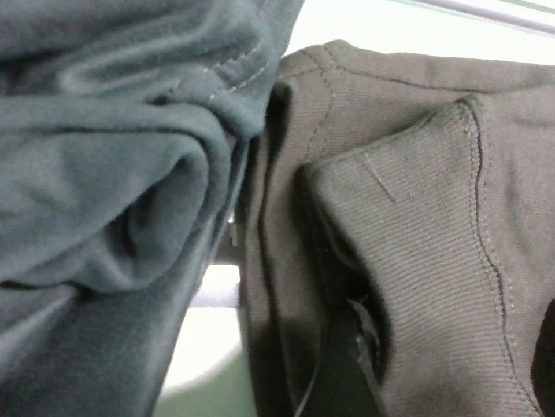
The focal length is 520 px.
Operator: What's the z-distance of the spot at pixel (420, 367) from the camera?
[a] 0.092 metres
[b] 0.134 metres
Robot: b
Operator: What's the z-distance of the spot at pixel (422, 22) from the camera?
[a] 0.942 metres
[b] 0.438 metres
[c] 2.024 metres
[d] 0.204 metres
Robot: d
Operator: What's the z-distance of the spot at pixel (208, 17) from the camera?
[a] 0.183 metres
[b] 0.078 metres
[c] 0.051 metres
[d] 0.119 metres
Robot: d
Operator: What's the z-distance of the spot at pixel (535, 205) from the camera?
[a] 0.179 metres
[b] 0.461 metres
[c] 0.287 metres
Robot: a
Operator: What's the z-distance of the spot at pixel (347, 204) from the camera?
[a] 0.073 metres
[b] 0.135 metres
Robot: b
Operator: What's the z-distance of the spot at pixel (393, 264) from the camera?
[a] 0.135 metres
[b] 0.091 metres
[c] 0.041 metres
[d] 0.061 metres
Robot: a
